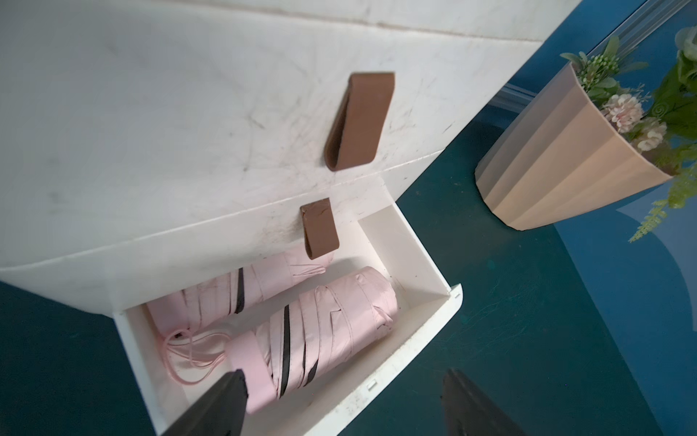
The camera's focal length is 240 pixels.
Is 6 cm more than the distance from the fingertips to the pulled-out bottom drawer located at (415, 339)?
no
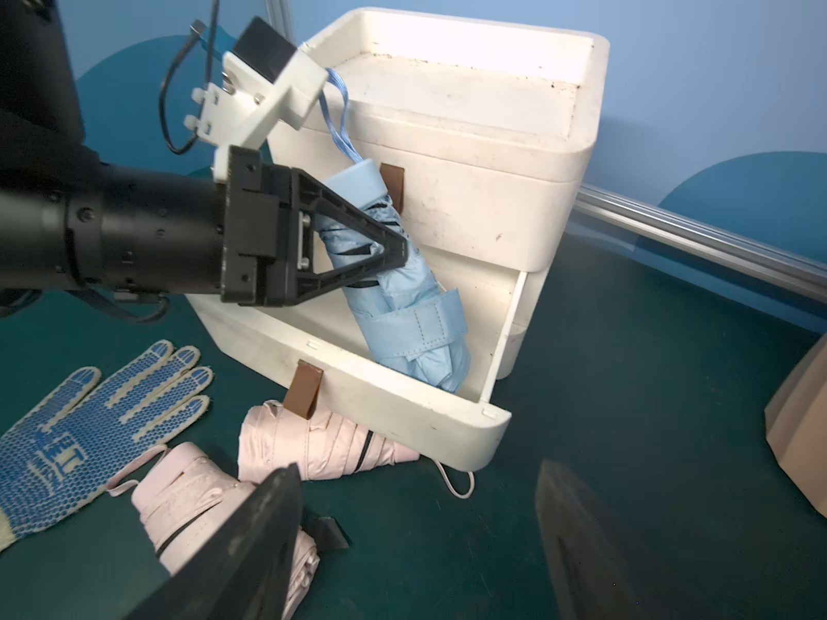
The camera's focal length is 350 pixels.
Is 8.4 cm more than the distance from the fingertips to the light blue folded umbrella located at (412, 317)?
no
